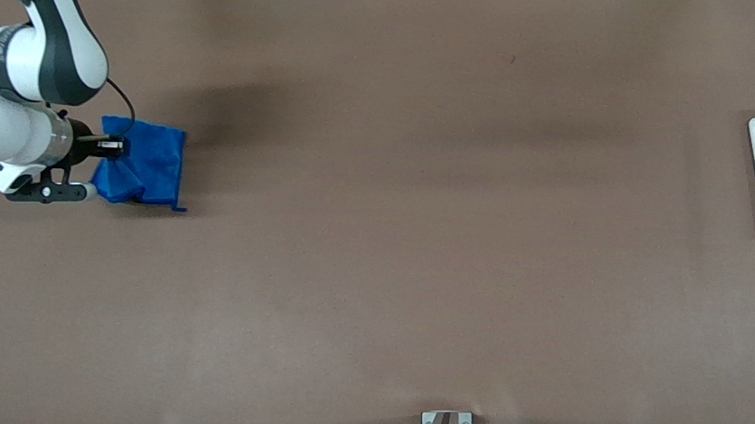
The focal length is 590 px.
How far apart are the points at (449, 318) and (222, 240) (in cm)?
44.0
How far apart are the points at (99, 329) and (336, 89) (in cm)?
60.3
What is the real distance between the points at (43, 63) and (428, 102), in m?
0.645
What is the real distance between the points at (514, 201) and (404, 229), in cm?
21.2
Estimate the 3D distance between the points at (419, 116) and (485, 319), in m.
0.403
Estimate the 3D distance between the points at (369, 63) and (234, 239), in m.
0.428
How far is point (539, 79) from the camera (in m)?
1.185
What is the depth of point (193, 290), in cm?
105.5
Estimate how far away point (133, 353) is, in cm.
102.0
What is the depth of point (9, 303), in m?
1.050
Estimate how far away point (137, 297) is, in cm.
105.2
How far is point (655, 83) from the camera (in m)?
1.180
